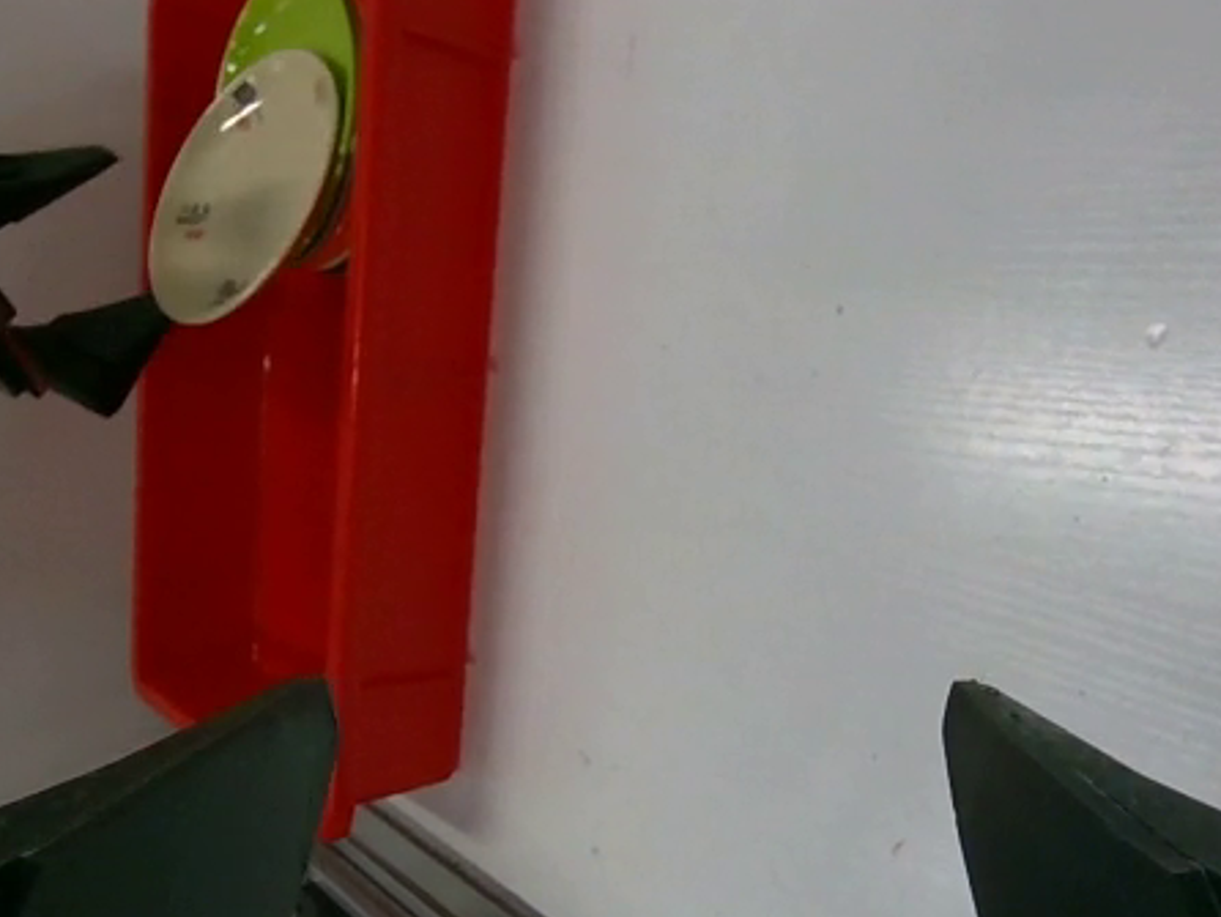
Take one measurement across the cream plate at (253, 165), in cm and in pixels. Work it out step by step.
Real span ≈ 15.1 cm
Edges: (169, 314), (319, 56)
Span in pixels = √((319 - 169)² + (314 - 56)²) = 298 px
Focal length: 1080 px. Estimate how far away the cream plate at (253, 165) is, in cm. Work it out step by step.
Depth = focal length × real span / span in pixels = 1080 × 15.1 / 298 = 54.7 cm
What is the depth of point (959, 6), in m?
0.32
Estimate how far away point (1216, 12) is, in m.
0.27
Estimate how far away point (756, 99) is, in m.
0.39
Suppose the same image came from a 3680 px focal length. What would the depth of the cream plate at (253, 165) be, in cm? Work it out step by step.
Depth = focal length × real span / span in pixels = 3680 × 15.1 / 298 = 186.5 cm
